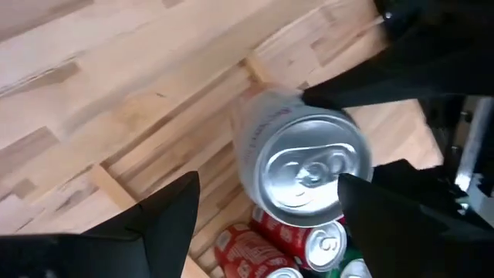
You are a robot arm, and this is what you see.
Compared with the fingertips, the silver lid at (x=326, y=239) sits off to the side by 7 centimetres right.
From the end effector fingertips to the Spindrift can at (x=301, y=145) it is 2 centimetres.
Projected onto the approach axis, the distance from the fingertips to the silver lid at (x=326, y=239) comes to 11 centimetres.
